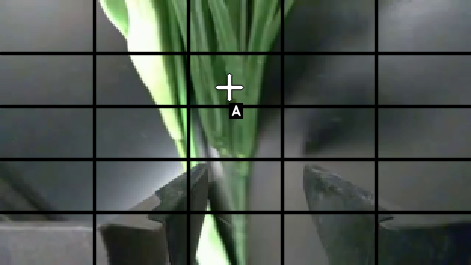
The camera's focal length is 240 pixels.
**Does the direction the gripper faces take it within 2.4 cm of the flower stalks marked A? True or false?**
false

